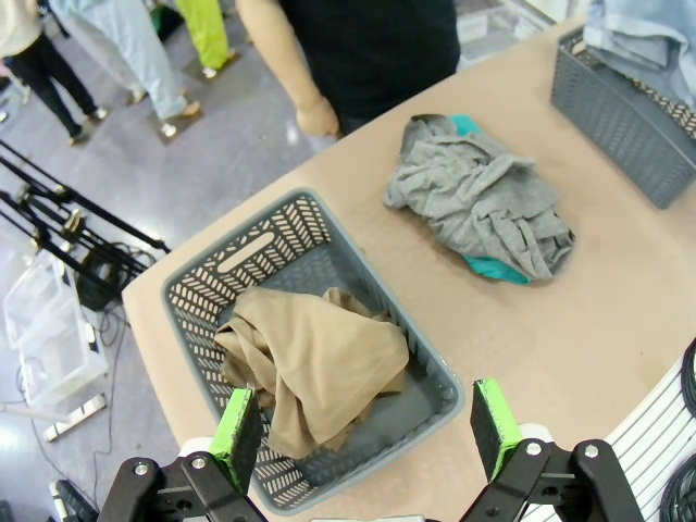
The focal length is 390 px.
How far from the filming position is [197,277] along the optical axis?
46.2 cm

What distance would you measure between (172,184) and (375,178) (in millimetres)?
1559

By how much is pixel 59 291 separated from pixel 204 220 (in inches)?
34.50

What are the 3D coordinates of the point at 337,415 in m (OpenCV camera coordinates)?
(-0.010, 0.152, 0.374)

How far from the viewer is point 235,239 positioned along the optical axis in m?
0.451

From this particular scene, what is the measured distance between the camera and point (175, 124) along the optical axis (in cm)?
198.9

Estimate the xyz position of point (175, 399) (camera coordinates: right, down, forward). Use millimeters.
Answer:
(-248, 197, 511)

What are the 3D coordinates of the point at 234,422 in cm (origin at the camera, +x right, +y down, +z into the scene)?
(-3.4, 4.8, 10.8)

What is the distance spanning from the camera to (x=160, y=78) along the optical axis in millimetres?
1650

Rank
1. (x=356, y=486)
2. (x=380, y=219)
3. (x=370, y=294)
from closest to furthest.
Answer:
(x=356, y=486), (x=370, y=294), (x=380, y=219)

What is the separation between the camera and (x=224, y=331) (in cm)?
42.3

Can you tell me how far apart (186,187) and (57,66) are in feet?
4.463

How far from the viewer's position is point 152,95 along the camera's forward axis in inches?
67.40

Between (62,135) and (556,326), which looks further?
(62,135)

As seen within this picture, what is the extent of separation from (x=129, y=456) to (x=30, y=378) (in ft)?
2.302

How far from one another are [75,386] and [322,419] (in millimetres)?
1704

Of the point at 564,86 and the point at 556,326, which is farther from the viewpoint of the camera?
the point at 564,86

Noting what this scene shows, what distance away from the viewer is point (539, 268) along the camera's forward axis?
1.437ft

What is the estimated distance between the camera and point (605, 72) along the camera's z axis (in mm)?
577

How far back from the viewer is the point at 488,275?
0.473 meters

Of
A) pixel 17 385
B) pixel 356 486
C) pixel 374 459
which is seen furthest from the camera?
pixel 17 385

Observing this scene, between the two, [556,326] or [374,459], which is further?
[556,326]

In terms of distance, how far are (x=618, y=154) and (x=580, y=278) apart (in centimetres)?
21.9
